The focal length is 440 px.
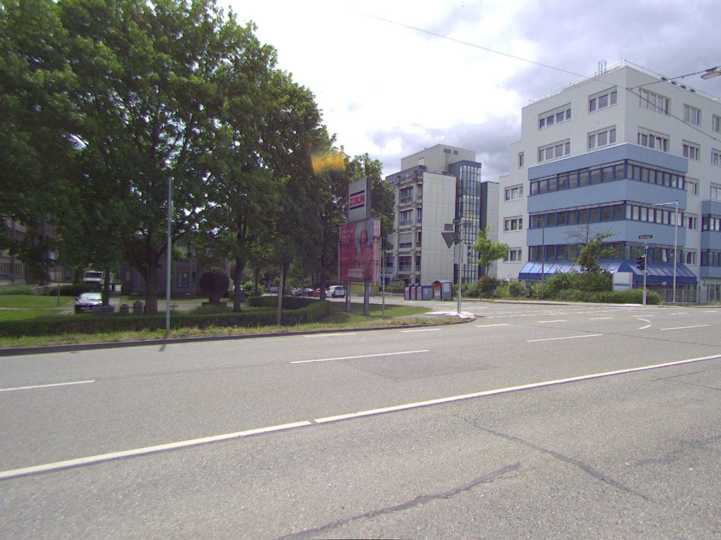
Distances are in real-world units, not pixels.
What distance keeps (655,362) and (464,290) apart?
38278 millimetres

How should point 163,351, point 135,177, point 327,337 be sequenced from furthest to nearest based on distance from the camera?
1. point 135,177
2. point 327,337
3. point 163,351

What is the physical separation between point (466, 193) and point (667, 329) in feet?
201

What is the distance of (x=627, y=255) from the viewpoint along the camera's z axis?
137ft

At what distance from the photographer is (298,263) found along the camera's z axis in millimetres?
27029

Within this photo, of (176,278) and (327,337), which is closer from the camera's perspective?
(327,337)

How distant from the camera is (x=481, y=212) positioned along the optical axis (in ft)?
243

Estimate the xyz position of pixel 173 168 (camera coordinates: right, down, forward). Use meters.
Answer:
(-7.18, -3.72, 17.12)

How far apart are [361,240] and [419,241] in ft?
151

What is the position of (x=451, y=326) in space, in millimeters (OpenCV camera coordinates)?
(2769, 1659, 13466)

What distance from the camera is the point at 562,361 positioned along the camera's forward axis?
7.75 meters

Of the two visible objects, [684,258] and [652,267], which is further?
[684,258]

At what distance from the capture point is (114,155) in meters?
15.9

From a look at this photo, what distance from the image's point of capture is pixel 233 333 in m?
10.8

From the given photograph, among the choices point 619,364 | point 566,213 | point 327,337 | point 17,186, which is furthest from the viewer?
point 566,213

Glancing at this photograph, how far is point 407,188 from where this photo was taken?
74925 millimetres

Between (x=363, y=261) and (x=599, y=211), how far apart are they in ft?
121

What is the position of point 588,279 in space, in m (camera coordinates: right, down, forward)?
(17.43, 0.73, 33.66)

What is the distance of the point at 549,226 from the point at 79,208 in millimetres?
44728

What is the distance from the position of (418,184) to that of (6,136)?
60360 millimetres

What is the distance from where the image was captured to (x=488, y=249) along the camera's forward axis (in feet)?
145

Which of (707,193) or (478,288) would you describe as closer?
(478,288)

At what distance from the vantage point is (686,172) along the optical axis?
4762 cm
